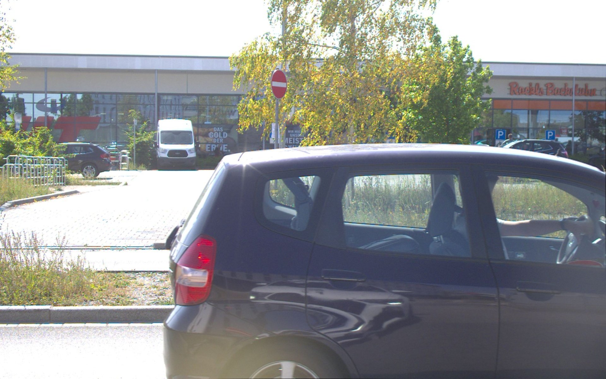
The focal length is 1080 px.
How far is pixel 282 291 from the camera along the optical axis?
5.09m

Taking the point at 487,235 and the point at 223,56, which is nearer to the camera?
the point at 487,235

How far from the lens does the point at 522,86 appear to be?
7044 centimetres

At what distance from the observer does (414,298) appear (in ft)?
16.6

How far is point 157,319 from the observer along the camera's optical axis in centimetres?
504

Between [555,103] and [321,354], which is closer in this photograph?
[321,354]

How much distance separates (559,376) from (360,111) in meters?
17.6

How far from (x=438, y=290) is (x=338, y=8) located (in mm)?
17400

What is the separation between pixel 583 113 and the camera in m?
66.5

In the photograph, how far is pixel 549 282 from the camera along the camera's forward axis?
5.13 m

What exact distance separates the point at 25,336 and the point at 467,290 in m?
4.31

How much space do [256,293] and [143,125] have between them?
63946mm

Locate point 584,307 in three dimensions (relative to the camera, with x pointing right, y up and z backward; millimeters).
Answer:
(1328, -567, -5075)

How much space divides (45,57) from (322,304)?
60247 mm

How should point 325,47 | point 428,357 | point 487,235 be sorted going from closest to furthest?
point 428,357 → point 487,235 → point 325,47

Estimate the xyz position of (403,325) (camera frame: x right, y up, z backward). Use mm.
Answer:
(478, -646, -5029)

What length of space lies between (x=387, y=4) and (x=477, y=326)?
59.2ft

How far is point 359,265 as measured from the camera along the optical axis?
207 inches

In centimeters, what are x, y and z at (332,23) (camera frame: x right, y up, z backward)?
(66, 340, -2282)

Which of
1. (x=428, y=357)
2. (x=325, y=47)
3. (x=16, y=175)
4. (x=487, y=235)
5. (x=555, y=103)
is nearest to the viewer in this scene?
(x=428, y=357)

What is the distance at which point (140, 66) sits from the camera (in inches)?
2500

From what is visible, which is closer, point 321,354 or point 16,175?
point 321,354

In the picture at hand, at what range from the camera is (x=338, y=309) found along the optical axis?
5.05 metres
